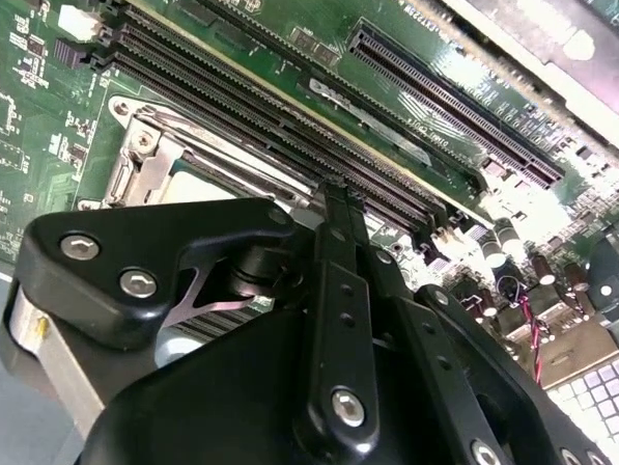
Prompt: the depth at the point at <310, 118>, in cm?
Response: Estimated at 14.5 centimeters.

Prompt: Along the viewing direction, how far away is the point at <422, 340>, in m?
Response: The point at <422, 340> sits about 0.085 meters away.

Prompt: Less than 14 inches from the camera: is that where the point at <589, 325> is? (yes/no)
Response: Yes

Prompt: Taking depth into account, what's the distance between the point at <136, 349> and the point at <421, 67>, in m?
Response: I get 0.113 meters.

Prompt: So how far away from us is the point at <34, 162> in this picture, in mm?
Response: Somewhere near 170 millimeters.

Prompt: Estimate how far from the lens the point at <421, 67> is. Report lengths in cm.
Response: About 12.9 centimeters from the camera.

